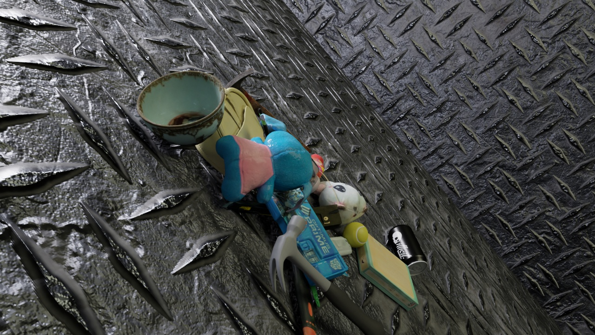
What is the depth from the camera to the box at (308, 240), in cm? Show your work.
Edge pixels: (280, 191), (332, 279)
Real span across the line of sight ≈ 21.1 cm
Span in the image = √((332 − 280)² + (279 − 191)²) = 102 px
Focal length ≈ 430 px
Distance from the camera = focal length × real span / span in the image = 430 × 21.1 / 102 = 89.0 cm
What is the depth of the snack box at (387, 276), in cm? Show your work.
Edge pixels: (356, 250), (418, 300)
Real span across the line of sight ≈ 21.1 cm
Span in the image = √((418 − 356)² + (300 − 250)²) = 80 px
Distance from the camera = focal length × real span / span in the image = 430 × 21.1 / 80 = 113.4 cm
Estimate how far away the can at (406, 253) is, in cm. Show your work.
Edge pixels: (394, 226), (418, 274)
Real span across the line of sight ≈ 16.5 cm
Span in the image = √((418 − 394)² + (274 − 226)²) = 54 px
Distance from the camera = focal length × real span / span in the image = 430 × 16.5 / 54 = 131.4 cm
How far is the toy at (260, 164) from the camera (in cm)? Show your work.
Edge pixels: (217, 153), (311, 154)
Real span across the line of sight ≈ 18.1 cm
Span in the image = √((311 − 217)² + (154 − 153)²) = 94 px
Distance from the camera = focal length × real span / span in the image = 430 × 18.1 / 94 = 82.8 cm
